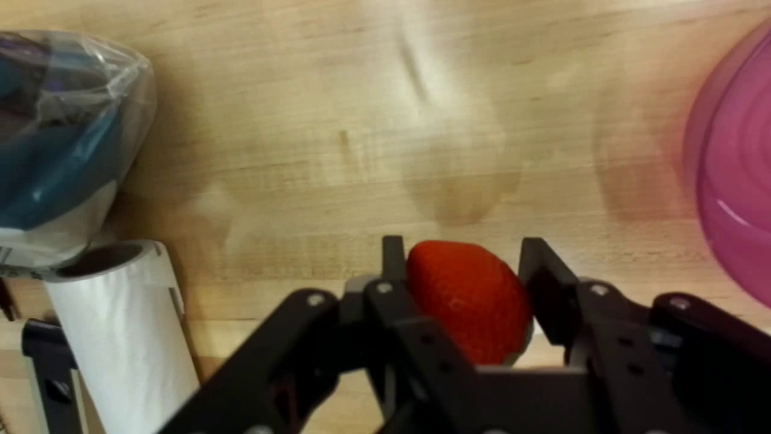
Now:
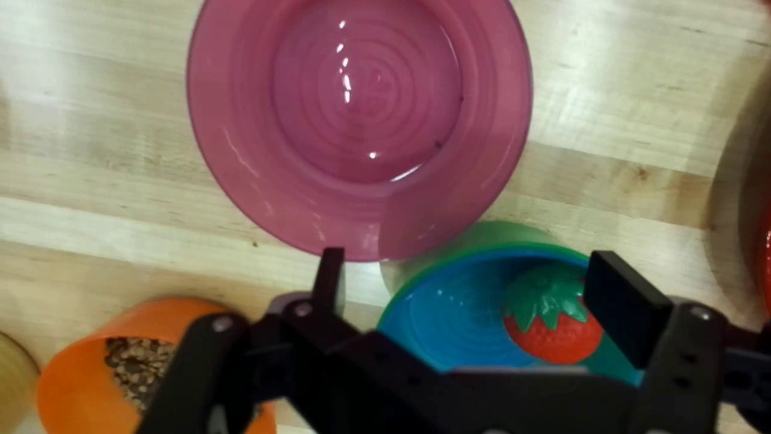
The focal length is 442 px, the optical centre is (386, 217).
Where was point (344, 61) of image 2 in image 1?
out of view
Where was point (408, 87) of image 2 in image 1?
out of view
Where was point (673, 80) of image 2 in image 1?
out of view
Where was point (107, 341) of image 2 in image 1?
out of view
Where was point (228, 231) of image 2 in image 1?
hidden
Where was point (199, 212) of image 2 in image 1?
hidden
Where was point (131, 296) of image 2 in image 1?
hidden
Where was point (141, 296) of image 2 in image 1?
hidden
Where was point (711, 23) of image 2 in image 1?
out of view
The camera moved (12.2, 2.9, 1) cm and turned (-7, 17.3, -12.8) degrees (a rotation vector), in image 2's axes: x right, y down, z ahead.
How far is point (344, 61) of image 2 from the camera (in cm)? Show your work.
Same point in image 1: out of view, so can't triangulate
Depth ≈ 19.0 cm
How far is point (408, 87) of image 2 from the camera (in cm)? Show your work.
Same point in image 1: out of view, so can't triangulate
Depth ≈ 19.3 cm
